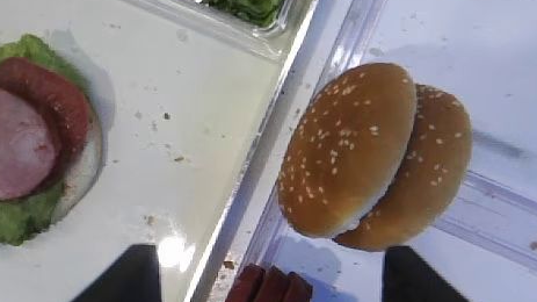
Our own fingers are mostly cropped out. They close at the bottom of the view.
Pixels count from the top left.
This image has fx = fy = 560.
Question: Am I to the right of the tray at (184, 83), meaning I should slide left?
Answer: Yes

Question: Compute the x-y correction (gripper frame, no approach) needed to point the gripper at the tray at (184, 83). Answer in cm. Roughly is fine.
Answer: Left 5 cm, then down 2 cm

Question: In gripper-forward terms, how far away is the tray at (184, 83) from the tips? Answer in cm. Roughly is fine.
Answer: 22 cm

